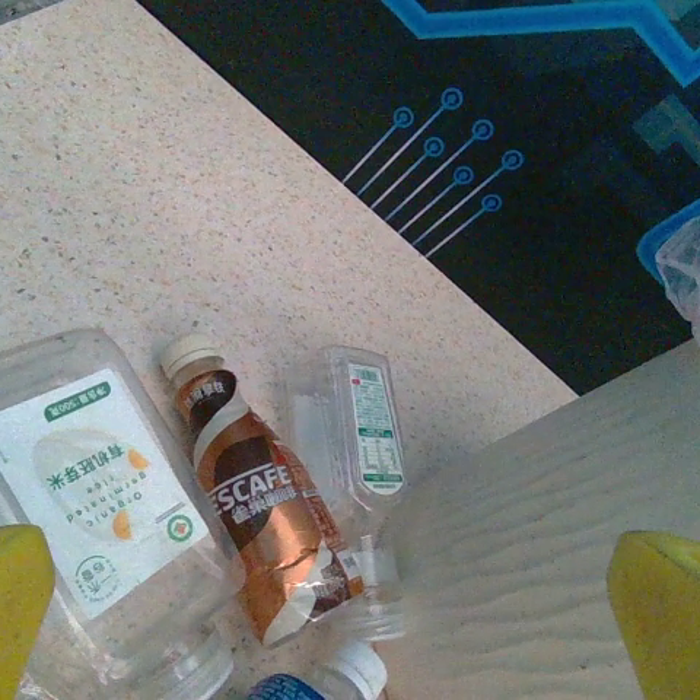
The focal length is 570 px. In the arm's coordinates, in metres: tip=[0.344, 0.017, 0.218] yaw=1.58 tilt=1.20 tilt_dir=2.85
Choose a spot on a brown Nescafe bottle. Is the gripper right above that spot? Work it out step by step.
Brown Nescafe bottle: at (302, 572)
Going straight down, the gripper lands at: (54, 656)
Gap right in the image ≈ 0.095 m
Gap up in the image ≈ 0.041 m
Image right, in the arm's axes = (cos(yaw), sin(yaw)) = (cos(1.58), sin(1.58)) = (-0.009, 1.000)
Image up, in the arm's axes = (-sin(yaw), cos(yaw)) = (-1.000, -0.009)
Move = gap right × image right + gap up × image up = 0.095 × (-0.009, 1.000) + 0.041 × (-1.000, -0.009) = (-0.042, 0.095) m
New position = tip + move = (0.344, 0.017) + (-0.042, 0.095) = (0.302, 0.112) m
Distance to move = √((-0.042)² + 0.095²) = 0.104 m
Lined up (within 0.02 m)? 0.104 ≥ 0.02, so no
